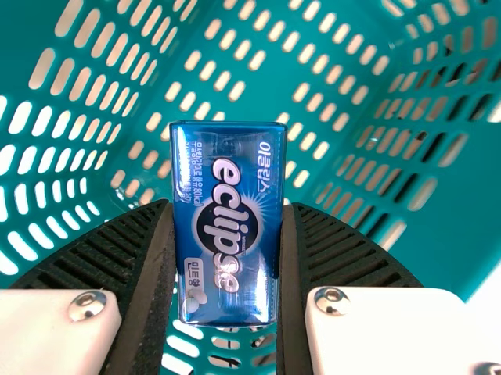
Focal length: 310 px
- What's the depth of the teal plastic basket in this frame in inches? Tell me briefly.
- It's about 11.4 in away.
